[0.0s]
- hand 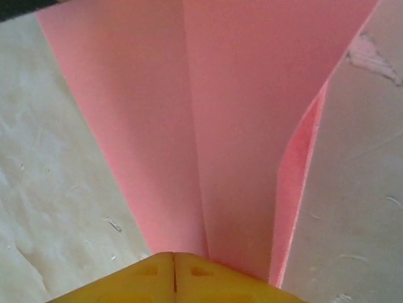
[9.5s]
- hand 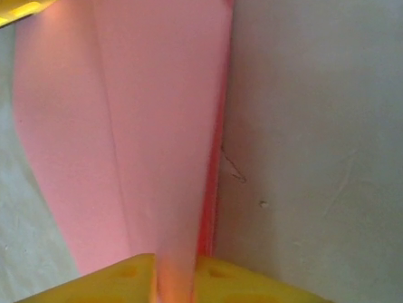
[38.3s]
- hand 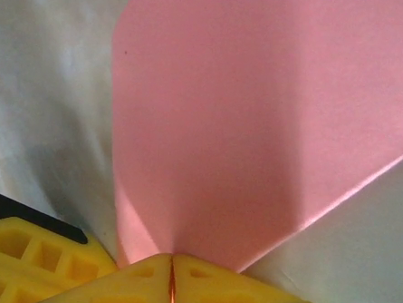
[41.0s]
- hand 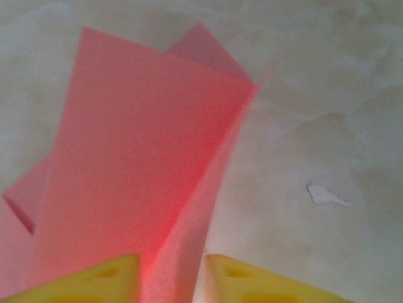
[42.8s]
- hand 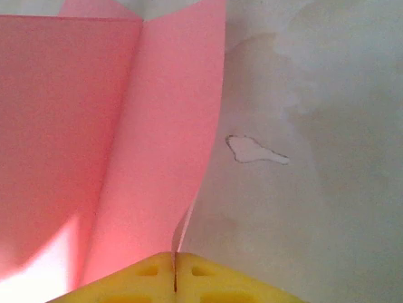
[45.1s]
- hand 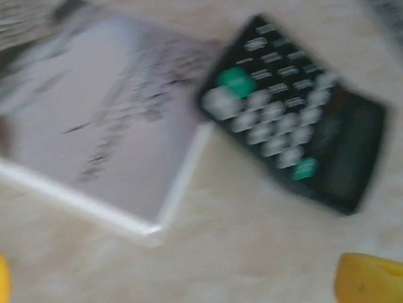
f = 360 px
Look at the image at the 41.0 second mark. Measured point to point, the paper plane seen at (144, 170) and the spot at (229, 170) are 31 mm apart.
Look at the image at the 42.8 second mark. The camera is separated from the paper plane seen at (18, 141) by 82 mm.
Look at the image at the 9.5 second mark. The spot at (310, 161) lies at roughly 78 mm from the camera.
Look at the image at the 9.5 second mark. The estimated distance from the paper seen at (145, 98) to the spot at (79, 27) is 38 mm.
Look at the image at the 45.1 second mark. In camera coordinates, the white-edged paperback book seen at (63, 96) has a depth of 256 mm.
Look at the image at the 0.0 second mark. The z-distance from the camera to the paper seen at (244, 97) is 85 mm.
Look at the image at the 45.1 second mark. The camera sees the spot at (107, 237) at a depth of 252 mm.
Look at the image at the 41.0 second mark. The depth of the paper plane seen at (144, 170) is 124 mm.
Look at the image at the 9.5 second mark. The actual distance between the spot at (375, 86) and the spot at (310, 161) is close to 20 mm.
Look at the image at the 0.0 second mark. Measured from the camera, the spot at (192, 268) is 82 mm away.
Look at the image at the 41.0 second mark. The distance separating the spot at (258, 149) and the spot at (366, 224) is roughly 48 mm.
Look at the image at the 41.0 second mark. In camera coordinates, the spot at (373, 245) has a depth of 137 mm.
